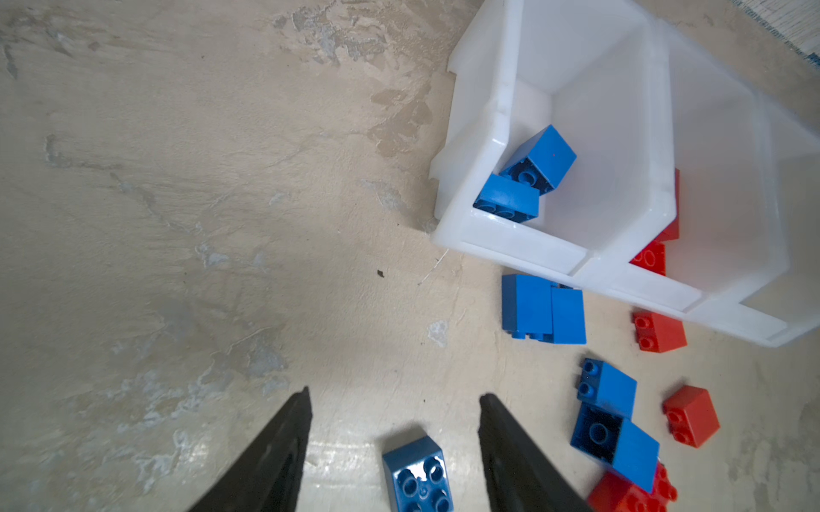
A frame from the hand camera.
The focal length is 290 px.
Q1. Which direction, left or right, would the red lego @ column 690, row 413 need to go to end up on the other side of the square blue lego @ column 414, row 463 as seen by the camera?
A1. Left.

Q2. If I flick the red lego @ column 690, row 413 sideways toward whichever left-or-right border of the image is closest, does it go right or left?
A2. Right.

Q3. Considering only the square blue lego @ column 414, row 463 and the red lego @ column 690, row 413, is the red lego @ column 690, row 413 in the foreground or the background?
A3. The background.

